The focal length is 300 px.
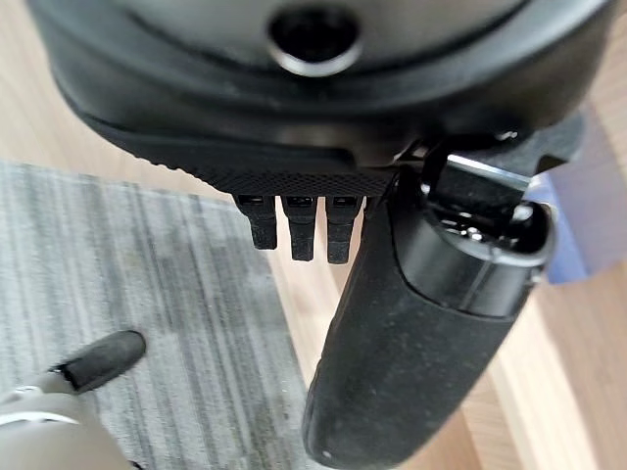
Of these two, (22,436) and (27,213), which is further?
(27,213)

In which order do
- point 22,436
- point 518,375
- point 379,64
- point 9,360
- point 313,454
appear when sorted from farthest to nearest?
point 9,360, point 518,375, point 22,436, point 313,454, point 379,64

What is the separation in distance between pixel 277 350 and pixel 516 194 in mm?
651

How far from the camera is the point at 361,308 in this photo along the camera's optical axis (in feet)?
0.226

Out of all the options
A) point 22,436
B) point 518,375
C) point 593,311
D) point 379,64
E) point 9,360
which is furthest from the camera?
point 9,360

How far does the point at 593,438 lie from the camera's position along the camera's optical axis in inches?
11.04

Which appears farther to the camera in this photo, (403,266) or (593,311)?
(593,311)

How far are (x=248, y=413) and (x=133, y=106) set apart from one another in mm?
653

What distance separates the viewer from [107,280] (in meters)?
0.540

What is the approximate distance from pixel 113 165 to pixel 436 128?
69.9 centimetres

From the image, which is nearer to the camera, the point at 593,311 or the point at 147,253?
the point at 593,311

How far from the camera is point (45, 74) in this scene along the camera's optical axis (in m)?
0.350

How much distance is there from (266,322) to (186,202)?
12.38 inches

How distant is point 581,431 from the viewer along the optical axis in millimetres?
274

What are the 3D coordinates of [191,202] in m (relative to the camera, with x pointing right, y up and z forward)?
(-0.296, 0.097, 0.647)

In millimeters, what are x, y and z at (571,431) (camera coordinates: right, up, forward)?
(224, -169, 268)

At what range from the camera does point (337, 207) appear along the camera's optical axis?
0.413ft

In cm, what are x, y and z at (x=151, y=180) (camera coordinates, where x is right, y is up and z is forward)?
(-36.7, 13.8, 62.0)

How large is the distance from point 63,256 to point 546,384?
0.717m

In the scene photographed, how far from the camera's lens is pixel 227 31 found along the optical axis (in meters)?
0.039

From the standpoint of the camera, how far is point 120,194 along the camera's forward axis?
587 mm

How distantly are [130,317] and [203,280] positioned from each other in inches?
5.46

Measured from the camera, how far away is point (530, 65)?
0.042 meters
